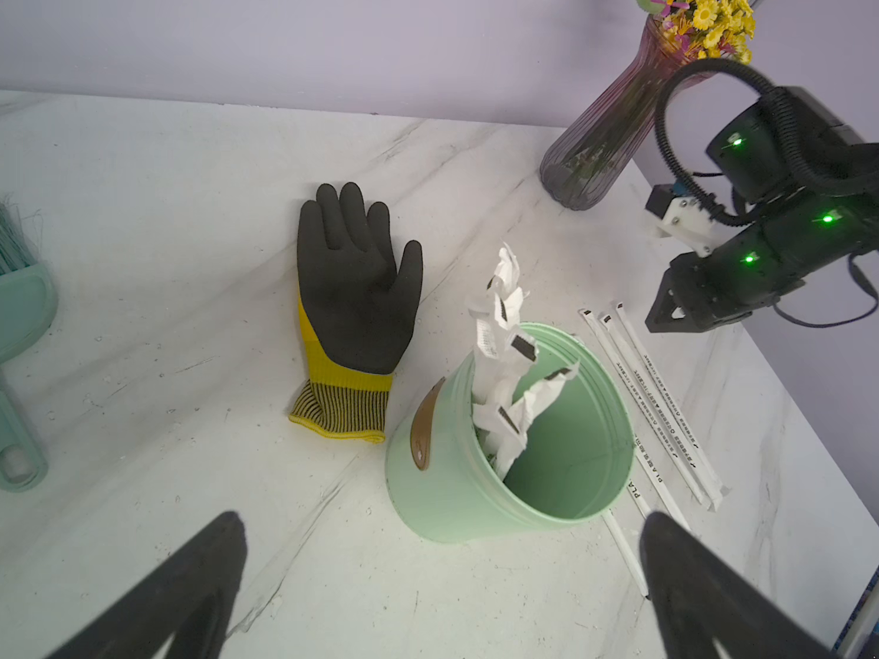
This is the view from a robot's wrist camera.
> would 0.066 m of forward travel leave the gripper short of the mint-green cup @ (443, 487)
(yes/no)
yes
> Please report the left/right offset of the mint-green cup @ (443, 487) from the gripper. In metres, please.
0.003 m left
